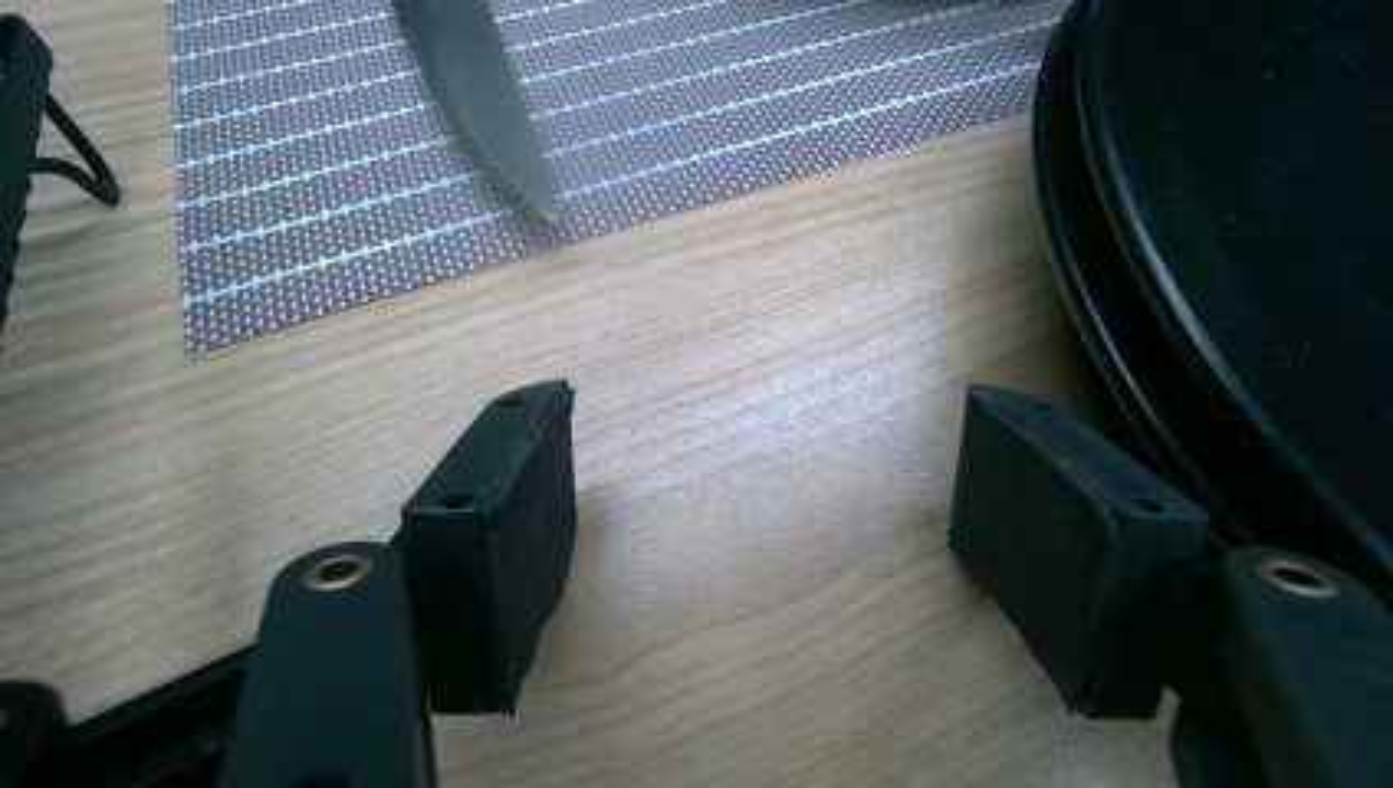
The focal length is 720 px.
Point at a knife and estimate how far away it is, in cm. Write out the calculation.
Position in the image: (471, 64)
Edges: (450, 122), (519, 90)
Apparent size = √((519 − 450)² + (122 − 90)²) = 76 px
Actual size ≈ 1.7 cm
Distance from the camera = focal length × actual size / apparent size = 720 × 1.7 / 76 = 16.1 cm
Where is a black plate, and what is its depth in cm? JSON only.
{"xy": [1236, 96], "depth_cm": 12.2}
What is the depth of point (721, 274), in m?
0.13
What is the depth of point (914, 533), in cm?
10.6
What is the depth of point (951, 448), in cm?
11.4
